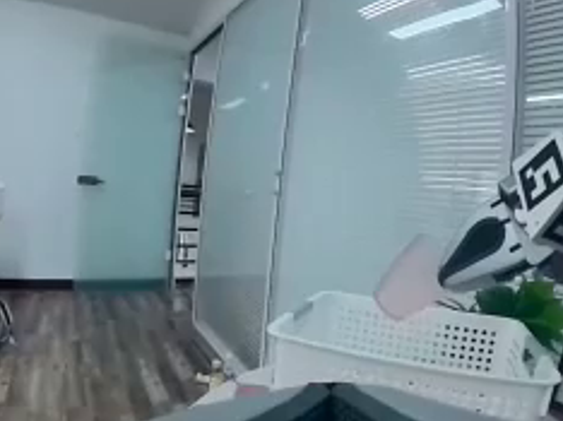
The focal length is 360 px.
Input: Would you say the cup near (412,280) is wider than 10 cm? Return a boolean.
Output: False
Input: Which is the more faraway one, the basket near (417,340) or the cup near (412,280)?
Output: The basket
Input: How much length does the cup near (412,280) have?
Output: Around 4.3 in
